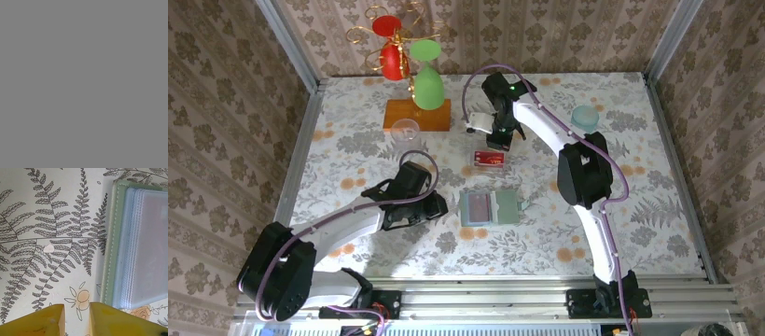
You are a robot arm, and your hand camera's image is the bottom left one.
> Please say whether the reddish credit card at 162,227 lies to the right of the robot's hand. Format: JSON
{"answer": true}
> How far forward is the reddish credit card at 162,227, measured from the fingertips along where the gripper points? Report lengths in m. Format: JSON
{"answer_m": 0.080}
